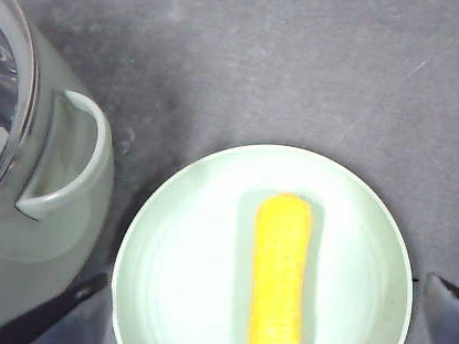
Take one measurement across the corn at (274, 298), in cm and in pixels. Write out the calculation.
Actual size ≈ 3.2 cm
Endpoints: (252, 297), (301, 300)
Size in the image = sqrt((301 - 252)^2 + (300 - 297)^2) = 49 px
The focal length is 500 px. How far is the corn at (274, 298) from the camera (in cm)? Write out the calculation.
Distance = focal length * actual size / size in the image = 500 * 3.2 / 49 = 32.7 cm
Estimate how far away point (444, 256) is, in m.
0.358
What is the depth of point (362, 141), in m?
0.398
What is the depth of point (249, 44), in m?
0.443
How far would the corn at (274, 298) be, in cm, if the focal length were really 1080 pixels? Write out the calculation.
Distance = focal length * actual size / size in the image = 1080 * 3.2 / 49 = 70.5 cm
